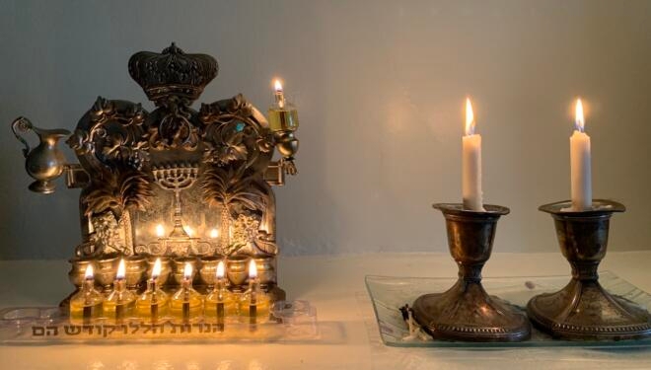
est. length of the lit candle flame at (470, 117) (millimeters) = 28
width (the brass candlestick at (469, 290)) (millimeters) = 81
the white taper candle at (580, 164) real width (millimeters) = 15
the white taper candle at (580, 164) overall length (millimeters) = 84
